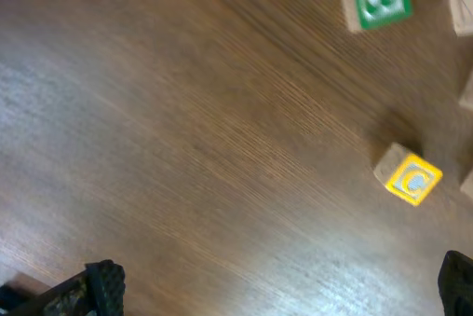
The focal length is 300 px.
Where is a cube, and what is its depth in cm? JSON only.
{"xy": [370, 14], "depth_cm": 17.4}
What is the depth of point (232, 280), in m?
0.282
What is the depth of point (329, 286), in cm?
28.2
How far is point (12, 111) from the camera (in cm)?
22.9
